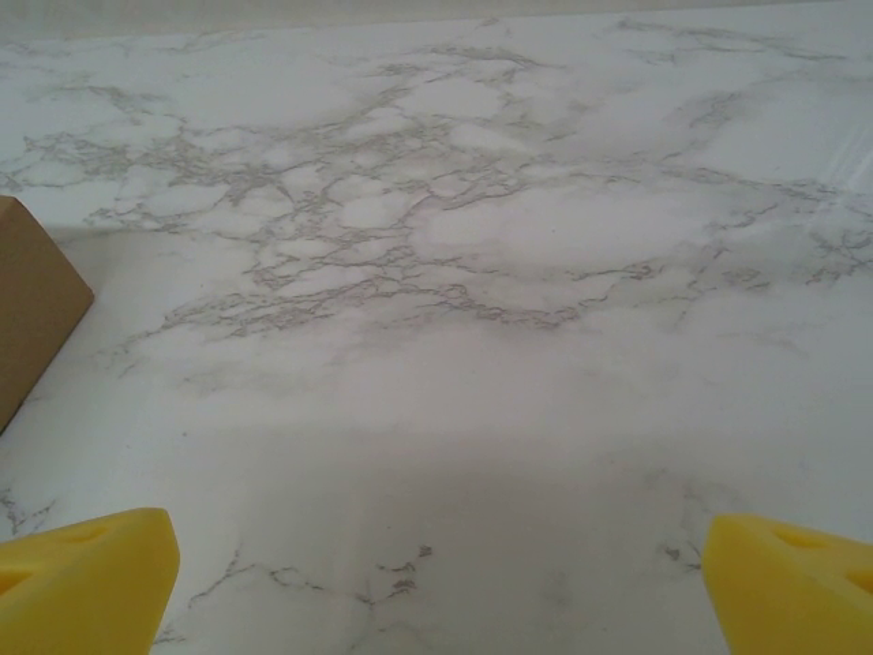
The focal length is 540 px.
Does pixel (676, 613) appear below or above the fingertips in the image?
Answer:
below
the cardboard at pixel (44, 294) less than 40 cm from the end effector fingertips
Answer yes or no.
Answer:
yes
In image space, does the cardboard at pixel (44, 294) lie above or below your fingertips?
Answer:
above
